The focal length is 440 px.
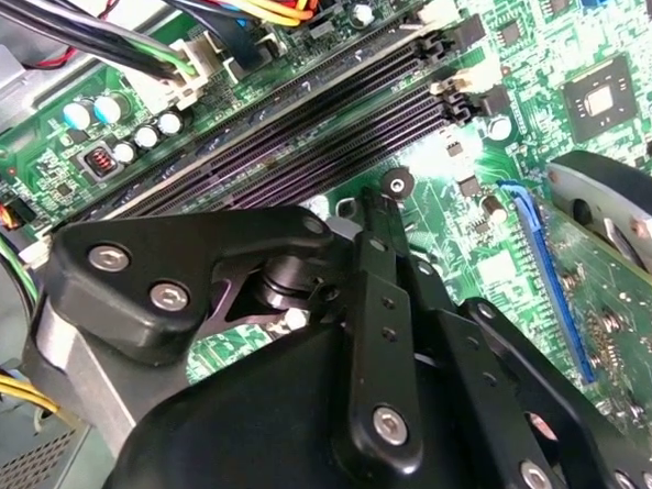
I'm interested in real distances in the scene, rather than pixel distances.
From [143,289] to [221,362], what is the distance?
4.99 inches

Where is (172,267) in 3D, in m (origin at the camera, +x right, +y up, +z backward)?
(-0.028, -0.004, -0.080)

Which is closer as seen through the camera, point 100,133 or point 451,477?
point 451,477

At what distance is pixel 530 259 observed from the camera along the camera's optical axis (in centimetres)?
17.1

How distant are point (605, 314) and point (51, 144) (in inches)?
7.25

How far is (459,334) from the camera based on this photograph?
94 millimetres

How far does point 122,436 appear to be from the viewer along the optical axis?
2.64 inches

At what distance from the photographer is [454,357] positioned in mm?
87

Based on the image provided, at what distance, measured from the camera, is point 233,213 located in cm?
10.4

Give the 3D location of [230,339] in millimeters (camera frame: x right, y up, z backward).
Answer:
(-40, -40, -185)

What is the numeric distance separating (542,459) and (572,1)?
13.1cm

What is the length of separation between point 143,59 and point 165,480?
3.56 inches

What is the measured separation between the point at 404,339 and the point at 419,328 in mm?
20

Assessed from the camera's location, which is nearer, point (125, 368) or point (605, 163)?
point (125, 368)

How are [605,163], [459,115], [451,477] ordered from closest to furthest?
[451,477] < [605,163] < [459,115]

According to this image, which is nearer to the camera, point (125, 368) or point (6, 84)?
point (125, 368)

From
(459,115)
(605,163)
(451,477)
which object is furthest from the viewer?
(459,115)

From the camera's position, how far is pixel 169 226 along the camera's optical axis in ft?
0.293

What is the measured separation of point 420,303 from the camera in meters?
0.109

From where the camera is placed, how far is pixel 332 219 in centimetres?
13.9

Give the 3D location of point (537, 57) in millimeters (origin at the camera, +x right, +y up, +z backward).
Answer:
(68, 60, -137)

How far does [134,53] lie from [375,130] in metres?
0.073

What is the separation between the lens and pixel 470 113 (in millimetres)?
129
